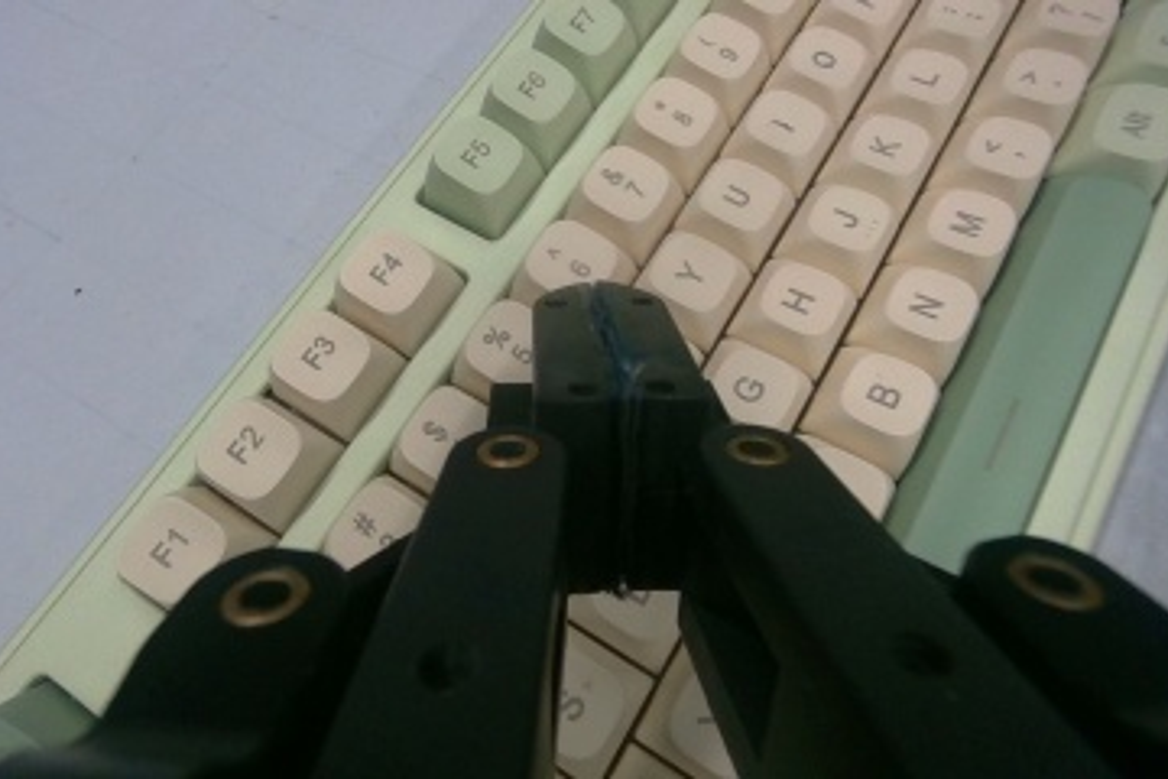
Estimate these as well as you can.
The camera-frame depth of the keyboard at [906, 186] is 12.9 centimeters.
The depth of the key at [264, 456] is 11.4 centimeters.
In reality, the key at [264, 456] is 1.9 centimeters wide.
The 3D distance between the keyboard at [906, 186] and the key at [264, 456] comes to 12.3 centimeters.
